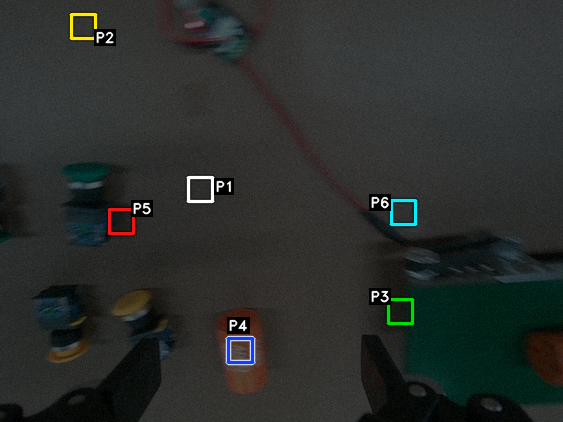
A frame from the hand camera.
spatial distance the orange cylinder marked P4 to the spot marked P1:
17.3 cm.
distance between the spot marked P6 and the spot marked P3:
12.1 cm.
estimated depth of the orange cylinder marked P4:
35.5 cm.
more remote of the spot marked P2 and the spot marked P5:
The spot marked P5.
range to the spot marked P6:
35.8 cm.
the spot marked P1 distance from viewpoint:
34.7 cm.
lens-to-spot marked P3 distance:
39.5 cm.
